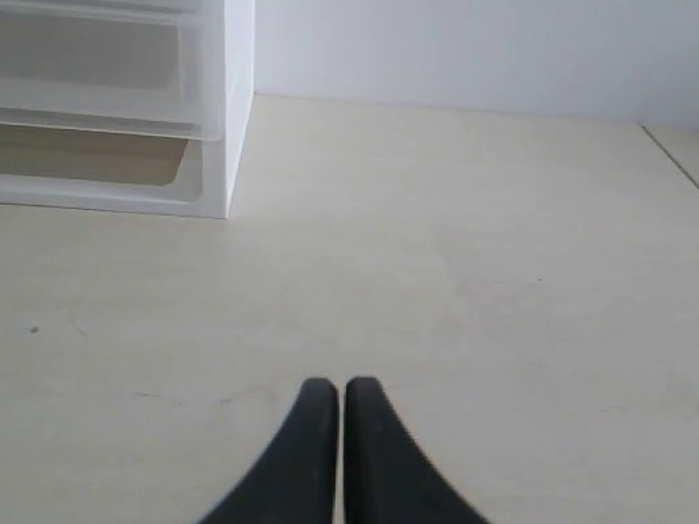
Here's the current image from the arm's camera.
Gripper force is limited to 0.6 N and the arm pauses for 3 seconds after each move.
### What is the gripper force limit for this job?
The gripper force is limited to 0.6 N.

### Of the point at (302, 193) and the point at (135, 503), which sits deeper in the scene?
point at (302, 193)

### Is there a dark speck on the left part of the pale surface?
Yes, there is a small dark speck on the left part of the surface.

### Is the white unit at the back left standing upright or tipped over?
The white unit is standing upright.

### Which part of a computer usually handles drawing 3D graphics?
The graphics card (GPU)

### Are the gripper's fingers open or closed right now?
Nearly fully closed

